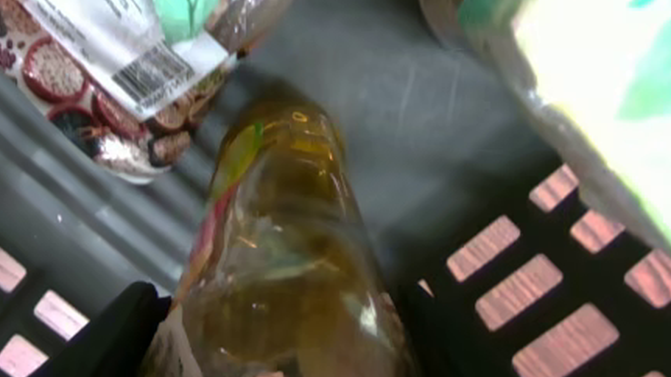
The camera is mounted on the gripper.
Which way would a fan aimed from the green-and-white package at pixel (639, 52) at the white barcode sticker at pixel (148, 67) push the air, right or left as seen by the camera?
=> Left
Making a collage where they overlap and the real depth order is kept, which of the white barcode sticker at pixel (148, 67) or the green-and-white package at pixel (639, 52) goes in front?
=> The green-and-white package
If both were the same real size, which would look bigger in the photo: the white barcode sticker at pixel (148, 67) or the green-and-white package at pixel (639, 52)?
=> The green-and-white package
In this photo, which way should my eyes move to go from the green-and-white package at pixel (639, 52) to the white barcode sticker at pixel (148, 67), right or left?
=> Left
